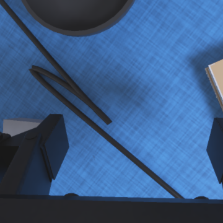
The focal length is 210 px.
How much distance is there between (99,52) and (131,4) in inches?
1.90

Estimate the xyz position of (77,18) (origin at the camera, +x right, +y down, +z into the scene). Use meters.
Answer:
(-0.026, -0.073, 0.169)

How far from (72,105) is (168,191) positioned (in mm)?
103

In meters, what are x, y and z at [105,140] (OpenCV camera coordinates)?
(-0.004, 0.024, 0.174)

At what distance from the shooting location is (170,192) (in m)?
0.159

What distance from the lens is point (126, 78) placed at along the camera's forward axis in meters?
0.167

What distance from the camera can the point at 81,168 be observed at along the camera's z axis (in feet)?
0.594

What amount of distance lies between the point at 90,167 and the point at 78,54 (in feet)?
0.309

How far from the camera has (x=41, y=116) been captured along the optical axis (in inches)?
7.39

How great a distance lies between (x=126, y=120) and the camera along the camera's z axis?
16.9 centimetres

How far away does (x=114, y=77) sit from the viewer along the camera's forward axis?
0.557 ft

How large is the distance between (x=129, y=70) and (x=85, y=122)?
0.056 metres

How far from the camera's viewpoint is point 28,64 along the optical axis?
0.188 metres

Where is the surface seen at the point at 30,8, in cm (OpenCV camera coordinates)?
(-5.5, -7.1, 15.2)

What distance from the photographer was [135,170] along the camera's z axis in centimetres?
16.9

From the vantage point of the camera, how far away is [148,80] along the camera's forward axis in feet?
0.535
